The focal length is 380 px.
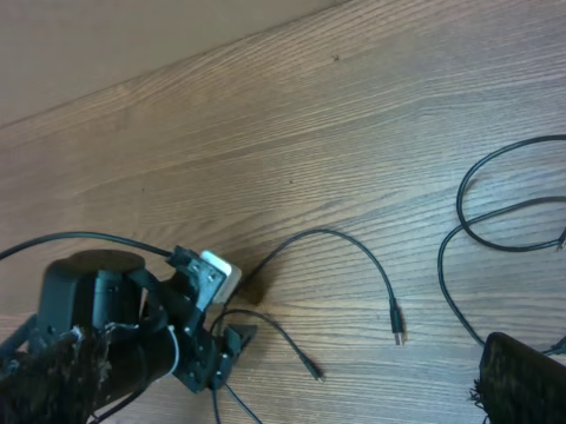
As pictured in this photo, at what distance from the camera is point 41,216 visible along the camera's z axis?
2.344ft

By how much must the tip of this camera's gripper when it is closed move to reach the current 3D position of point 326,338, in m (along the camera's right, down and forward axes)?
(0.049, 0.118, 0.363)

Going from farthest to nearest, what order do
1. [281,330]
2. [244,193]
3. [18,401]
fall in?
[244,193]
[281,330]
[18,401]

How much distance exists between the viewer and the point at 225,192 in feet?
1.773

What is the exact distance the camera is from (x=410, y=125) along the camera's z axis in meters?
0.436

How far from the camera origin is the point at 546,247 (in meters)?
0.368

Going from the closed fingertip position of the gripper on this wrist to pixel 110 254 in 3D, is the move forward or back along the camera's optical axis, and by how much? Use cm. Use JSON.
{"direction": "forward", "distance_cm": 22.7}

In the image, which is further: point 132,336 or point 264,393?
point 264,393

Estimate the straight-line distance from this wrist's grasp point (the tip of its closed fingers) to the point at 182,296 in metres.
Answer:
0.297

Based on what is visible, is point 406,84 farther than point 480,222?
Yes

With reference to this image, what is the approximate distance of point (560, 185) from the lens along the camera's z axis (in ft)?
1.202

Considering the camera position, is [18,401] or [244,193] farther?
[244,193]

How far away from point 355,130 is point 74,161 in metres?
0.508

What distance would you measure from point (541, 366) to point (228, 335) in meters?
0.348

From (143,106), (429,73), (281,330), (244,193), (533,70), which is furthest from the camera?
(143,106)

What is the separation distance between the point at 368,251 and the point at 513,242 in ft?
0.494

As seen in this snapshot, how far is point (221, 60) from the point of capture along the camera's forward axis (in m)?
0.565

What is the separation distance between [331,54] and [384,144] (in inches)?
5.56

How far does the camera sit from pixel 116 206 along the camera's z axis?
2.073 ft

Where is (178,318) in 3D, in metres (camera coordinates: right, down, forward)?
(-0.097, 0.100, 0.363)

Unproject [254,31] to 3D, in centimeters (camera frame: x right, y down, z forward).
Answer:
(-4.0, -25.5, 53.8)

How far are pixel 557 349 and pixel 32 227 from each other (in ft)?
2.698

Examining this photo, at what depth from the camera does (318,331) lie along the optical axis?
463 millimetres

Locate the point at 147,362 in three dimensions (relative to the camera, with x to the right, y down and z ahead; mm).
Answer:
(-115, 129, 332)

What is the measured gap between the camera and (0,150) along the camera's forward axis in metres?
0.791

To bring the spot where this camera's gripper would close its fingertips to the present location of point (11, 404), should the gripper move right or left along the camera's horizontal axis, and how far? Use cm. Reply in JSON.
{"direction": "left", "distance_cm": 4.9}

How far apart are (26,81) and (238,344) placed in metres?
0.569
